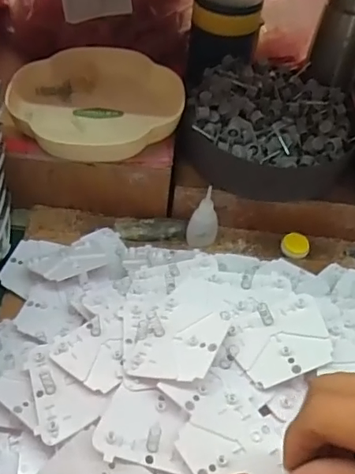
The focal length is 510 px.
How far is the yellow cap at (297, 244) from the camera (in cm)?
60.8
